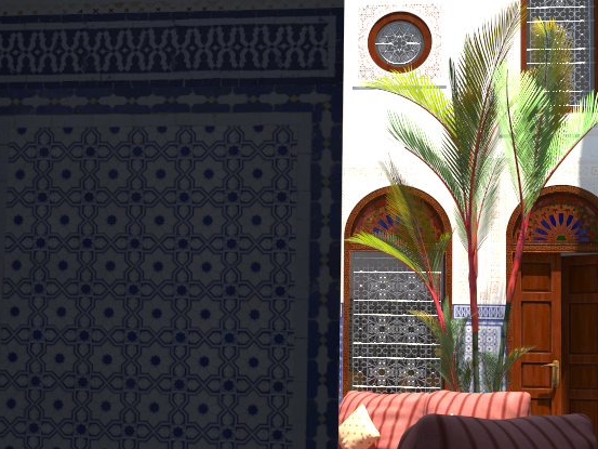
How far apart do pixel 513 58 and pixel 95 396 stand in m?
5.19

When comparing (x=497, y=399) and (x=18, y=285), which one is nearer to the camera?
(x=18, y=285)

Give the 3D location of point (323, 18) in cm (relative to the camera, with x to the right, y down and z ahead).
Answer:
(3, -25, 120)

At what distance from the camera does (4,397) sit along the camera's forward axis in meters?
1.14

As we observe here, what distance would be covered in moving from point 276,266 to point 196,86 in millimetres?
249

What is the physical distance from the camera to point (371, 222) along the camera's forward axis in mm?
5855

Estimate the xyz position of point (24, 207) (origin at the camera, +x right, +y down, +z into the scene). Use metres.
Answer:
(-0.35, -0.02, 1.18)

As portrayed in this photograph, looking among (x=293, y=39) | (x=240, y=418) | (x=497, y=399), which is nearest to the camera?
(x=240, y=418)

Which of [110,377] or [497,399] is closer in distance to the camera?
[110,377]

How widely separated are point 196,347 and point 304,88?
35 centimetres

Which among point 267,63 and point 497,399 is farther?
point 497,399

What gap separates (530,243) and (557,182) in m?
0.40

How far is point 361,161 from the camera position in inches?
232

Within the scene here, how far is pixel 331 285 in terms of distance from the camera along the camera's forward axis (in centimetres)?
115

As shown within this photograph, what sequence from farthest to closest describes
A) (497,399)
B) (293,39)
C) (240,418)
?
(497,399) > (293,39) > (240,418)

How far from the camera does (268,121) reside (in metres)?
1.18

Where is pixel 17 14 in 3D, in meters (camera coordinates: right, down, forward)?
(-0.36, -0.27, 1.22)

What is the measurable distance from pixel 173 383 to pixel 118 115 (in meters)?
0.34

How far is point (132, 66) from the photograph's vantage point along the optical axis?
3.95 feet

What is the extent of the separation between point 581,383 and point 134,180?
198 inches

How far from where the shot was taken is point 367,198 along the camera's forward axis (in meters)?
5.86

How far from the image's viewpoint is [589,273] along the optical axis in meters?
5.81

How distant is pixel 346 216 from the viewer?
19.2 ft
